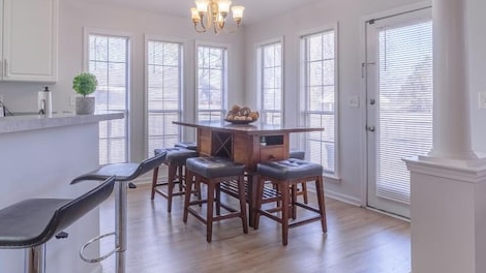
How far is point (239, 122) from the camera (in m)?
3.278
